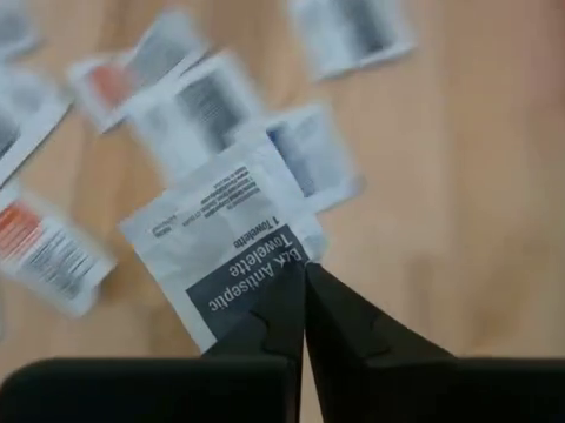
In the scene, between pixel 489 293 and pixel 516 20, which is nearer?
pixel 489 293

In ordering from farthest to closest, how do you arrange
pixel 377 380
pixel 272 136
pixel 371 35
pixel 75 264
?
pixel 371 35, pixel 272 136, pixel 75 264, pixel 377 380

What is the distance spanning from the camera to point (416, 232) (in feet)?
0.602

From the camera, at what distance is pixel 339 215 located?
179mm

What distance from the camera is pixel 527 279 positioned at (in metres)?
0.188

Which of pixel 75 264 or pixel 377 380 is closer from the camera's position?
pixel 377 380

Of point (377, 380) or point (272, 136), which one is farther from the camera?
point (272, 136)

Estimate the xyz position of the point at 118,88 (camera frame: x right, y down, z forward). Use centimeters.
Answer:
(-7.5, -5.6, 17.2)

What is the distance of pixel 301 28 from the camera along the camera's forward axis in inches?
7.68

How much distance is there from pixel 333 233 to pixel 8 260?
138mm

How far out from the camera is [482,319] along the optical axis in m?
0.180

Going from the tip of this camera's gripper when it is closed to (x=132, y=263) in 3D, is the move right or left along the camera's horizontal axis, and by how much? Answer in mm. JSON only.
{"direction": "left", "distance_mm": 70}

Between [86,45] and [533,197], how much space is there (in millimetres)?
231

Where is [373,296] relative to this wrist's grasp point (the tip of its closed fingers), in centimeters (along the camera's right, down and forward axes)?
(3.5, 2.0, 6.5)

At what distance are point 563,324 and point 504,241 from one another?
0.047 m

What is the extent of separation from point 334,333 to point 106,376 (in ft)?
0.156

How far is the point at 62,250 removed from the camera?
15.5 cm

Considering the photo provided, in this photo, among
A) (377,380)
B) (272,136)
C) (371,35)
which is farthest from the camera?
(371,35)

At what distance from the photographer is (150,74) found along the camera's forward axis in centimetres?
17.5

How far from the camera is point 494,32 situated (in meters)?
0.215

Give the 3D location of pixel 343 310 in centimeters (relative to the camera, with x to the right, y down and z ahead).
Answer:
(1.2, 2.0, 7.6)

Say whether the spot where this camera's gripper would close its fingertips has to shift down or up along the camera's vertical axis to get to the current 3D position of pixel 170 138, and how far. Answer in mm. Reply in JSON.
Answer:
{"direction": "up", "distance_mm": 52}

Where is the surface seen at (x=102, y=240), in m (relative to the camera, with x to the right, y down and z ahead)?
(-0.076, 0.012, 0.159)

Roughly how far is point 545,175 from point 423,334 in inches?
4.20

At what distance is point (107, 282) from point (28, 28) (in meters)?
0.124

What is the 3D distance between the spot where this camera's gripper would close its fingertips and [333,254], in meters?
0.067

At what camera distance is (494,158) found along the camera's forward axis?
19.9 cm
